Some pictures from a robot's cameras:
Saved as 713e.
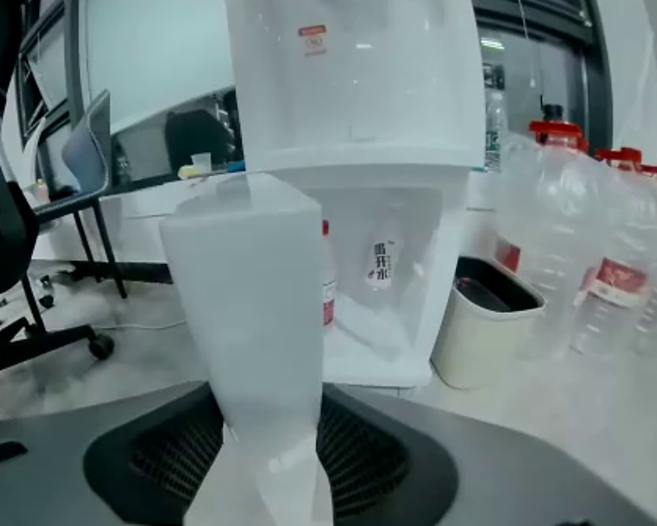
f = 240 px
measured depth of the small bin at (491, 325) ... 0.364 meters
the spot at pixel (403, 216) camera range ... 0.460 meters
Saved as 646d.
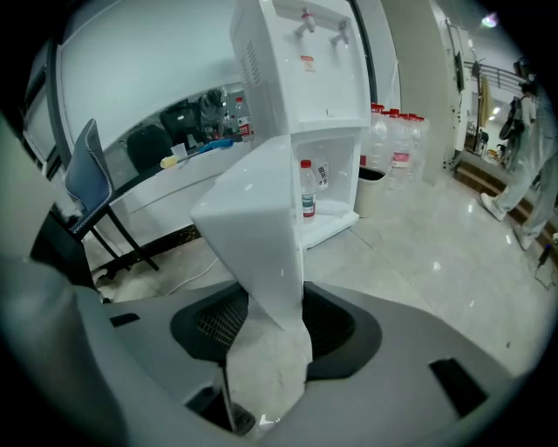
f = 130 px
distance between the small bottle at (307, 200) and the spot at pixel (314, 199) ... 0.030 meters
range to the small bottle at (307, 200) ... 0.426 meters
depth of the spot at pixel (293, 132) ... 0.247 meters
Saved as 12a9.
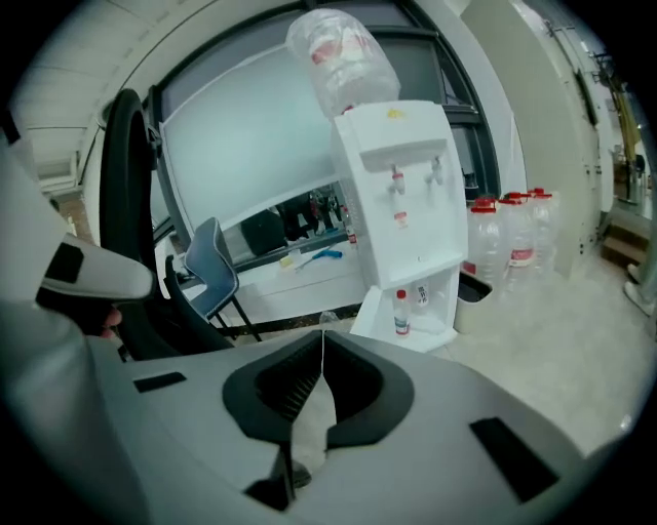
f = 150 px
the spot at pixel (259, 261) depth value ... 1.132 meters
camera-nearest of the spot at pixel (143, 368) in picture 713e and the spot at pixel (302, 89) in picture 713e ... The spot at pixel (302, 89) in picture 713e
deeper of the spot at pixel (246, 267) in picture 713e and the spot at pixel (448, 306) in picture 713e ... The spot at pixel (448, 306) in picture 713e
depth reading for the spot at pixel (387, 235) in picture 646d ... 0.468 meters
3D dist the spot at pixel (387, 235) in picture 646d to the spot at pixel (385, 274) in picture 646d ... 0.198 meters
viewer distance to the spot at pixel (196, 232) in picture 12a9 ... 0.794 meters
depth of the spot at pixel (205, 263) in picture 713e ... 0.050 meters
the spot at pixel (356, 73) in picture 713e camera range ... 0.257 meters
